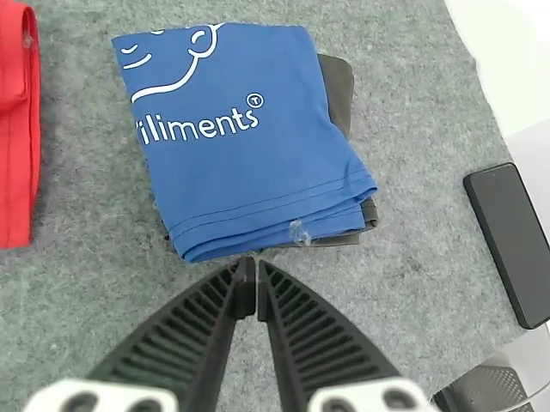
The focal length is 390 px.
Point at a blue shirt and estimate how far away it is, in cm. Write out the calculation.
Pixel: (247, 154)
Edges: (220, 24), (278, 243)
Span in the image = √((278 − 220)² + (243 − 24)²) = 227 px
Real span ≈ 16.7 cm
Depth = focal length × real span / span in the image = 390 × 16.7 / 227 = 28.7 cm
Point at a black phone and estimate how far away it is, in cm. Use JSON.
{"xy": [495, 189], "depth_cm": 41.0}
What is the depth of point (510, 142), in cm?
47.9
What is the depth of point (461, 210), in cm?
39.4
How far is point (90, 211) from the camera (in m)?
0.251
